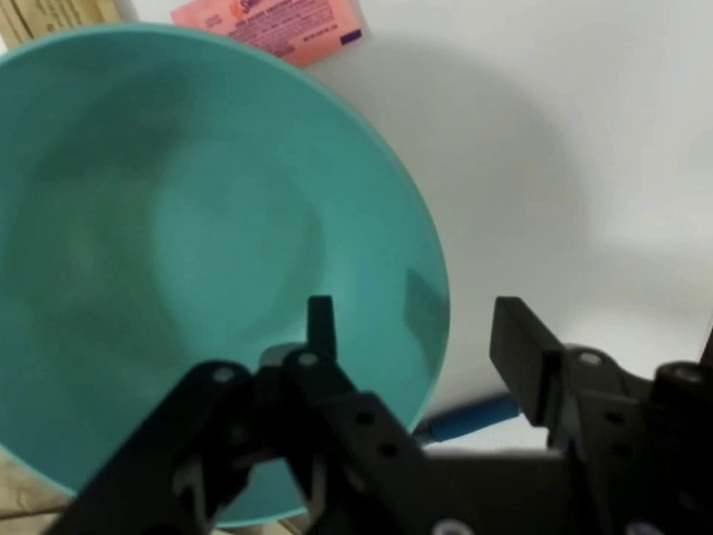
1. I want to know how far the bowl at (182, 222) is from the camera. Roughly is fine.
8 inches.
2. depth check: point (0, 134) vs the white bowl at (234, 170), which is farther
There isn't a white bowl in this view.
